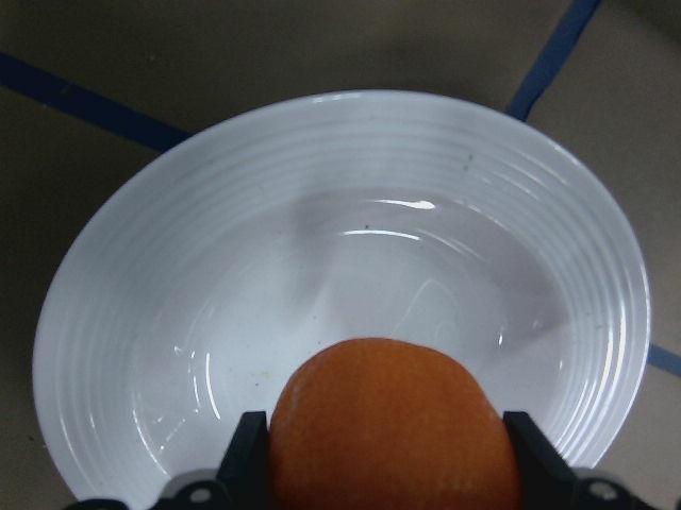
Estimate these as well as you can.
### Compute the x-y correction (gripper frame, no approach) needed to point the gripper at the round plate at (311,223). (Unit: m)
Left 0.023 m; up 0.068 m

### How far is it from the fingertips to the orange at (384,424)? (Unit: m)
~0.044 m

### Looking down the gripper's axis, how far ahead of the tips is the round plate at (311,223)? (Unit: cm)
~1.2 cm

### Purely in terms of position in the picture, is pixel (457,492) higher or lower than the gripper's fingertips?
Lower

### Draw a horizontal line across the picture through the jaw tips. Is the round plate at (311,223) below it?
No

